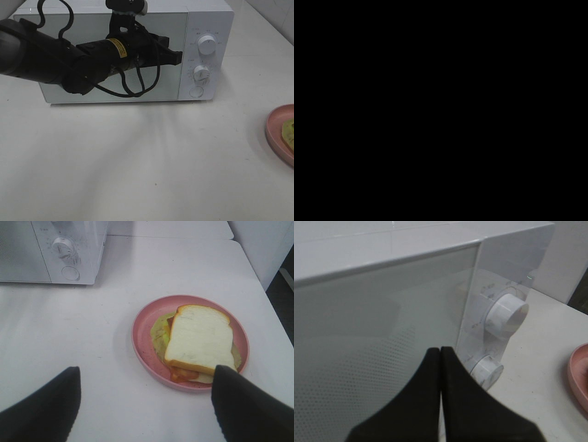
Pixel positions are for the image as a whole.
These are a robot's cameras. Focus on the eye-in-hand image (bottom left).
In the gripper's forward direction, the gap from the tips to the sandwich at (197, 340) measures 9.6 in.
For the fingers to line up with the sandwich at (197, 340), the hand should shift 3.5 in right.
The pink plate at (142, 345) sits 12.0 in from the gripper's fingertips.
